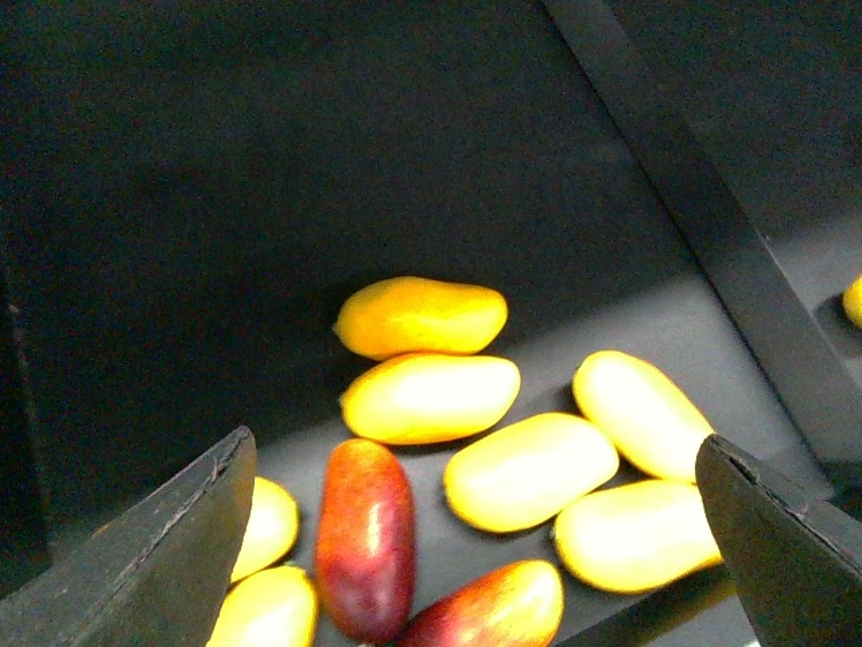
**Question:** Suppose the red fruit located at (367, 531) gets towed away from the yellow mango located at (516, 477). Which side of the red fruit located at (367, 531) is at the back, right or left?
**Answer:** right

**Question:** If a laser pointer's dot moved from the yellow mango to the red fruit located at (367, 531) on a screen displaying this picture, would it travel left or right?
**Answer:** left

